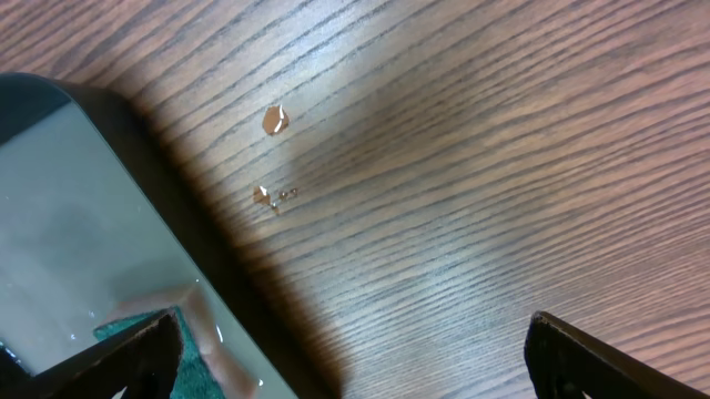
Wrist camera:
- nearer of the spot at pixel (316,54) and the spot at pixel (50,316): the spot at pixel (316,54)
- distance from camera to the spot at pixel (612,341): 8.8 in
- range to the spot at pixel (59,335): 9.0 in
- sensor-to-spot at pixel (476,195) distance: 7.6 in
- distance from camera to the spot at pixel (667,60): 6.6 in
- distance between the spot at pixel (59,335) and the spot at pixel (30,210): 3.4 in
- 3D dist the spot at pixel (612,341) to the spot at pixel (316,54): 9.7 in
